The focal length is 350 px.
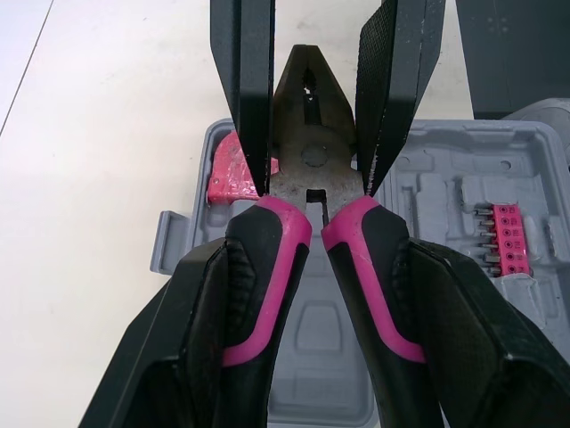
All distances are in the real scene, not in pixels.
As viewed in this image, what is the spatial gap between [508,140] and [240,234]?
0.24 meters

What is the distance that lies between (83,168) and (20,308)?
110 millimetres

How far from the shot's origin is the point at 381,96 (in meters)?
0.08

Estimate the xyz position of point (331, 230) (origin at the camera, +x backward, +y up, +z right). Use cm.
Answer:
(-8.9, -0.4, 1.1)

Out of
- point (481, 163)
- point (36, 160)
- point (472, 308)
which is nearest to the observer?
point (472, 308)

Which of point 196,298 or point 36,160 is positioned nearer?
point 196,298

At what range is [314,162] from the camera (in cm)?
9.7

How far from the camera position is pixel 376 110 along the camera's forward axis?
0.09m

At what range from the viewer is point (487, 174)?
0.24m

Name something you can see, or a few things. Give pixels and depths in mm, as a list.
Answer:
- pliers (307,160): 98 mm

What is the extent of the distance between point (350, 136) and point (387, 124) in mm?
19

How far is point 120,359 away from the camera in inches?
2.28

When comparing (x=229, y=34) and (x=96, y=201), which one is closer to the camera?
(x=229, y=34)

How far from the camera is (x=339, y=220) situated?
0.285 ft

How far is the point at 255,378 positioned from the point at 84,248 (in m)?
0.23

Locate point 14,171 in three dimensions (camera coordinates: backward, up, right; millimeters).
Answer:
(-282, 36, -222)

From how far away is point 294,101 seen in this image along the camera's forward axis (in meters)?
0.11

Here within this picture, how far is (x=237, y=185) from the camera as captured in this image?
0.24 m
